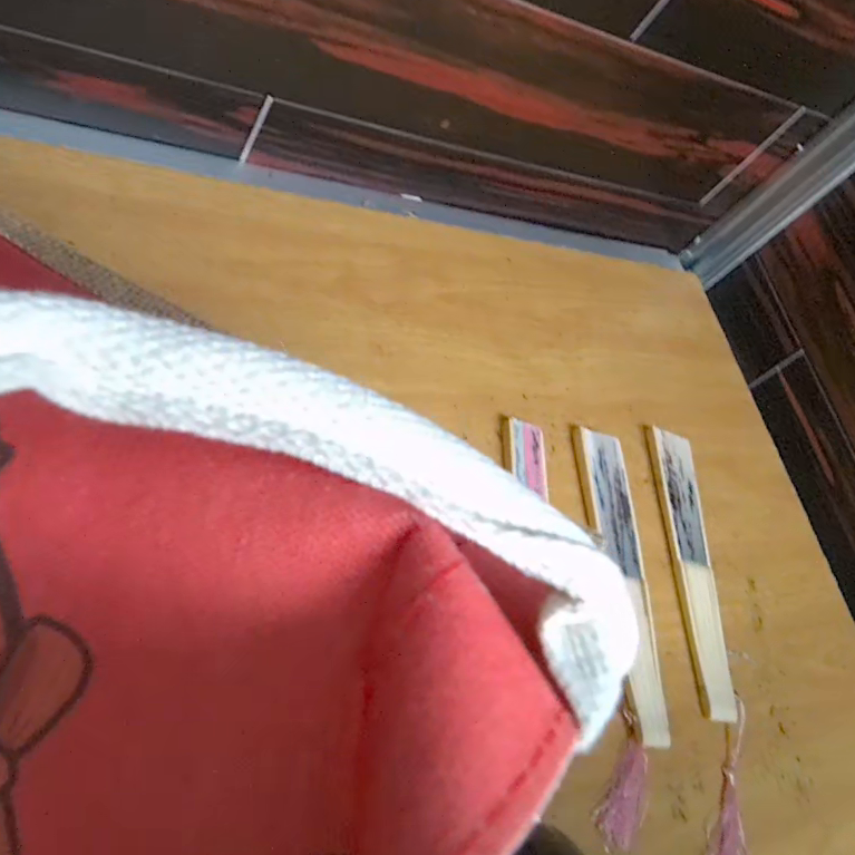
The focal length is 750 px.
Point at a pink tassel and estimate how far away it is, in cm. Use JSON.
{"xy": [618, 817], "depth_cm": 42.9}
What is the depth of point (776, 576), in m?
0.596
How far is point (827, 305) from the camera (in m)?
0.669
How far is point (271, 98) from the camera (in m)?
0.480
